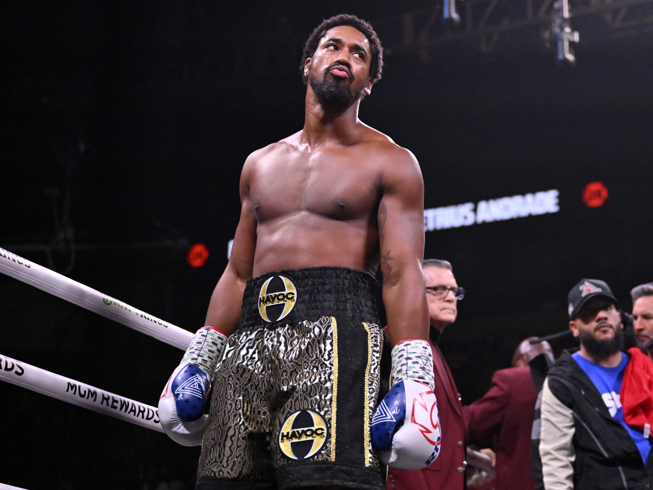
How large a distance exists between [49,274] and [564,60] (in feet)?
22.2

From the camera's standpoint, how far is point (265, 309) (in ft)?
5.11

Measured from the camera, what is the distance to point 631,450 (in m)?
2.78

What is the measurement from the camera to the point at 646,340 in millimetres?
3571

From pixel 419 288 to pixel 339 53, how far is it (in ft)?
2.01

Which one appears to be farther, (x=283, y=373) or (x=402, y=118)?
(x=402, y=118)

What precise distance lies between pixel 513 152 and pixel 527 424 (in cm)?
528

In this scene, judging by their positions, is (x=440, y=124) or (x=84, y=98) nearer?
(x=84, y=98)

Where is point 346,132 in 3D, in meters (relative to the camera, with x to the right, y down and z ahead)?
(0.05, -0.27, 1.75)

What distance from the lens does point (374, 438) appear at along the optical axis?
4.49 feet

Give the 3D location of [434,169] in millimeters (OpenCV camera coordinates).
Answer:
(1235, -866, 8366)

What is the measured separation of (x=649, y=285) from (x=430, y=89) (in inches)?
182

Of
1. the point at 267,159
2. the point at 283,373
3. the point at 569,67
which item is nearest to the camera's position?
the point at 283,373

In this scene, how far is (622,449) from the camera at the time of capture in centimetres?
278

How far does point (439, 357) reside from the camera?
9.42 ft

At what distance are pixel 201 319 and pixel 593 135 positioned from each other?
471 centimetres

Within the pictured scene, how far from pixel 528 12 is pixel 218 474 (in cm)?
604

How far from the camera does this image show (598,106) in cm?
774

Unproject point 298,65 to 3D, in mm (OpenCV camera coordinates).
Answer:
(-270, -1725, 6974)

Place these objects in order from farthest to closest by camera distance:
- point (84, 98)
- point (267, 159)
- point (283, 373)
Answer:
1. point (84, 98)
2. point (267, 159)
3. point (283, 373)

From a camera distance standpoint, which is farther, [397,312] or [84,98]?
[84,98]

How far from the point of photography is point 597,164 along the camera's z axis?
803 cm

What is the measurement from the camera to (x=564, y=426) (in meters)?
2.90
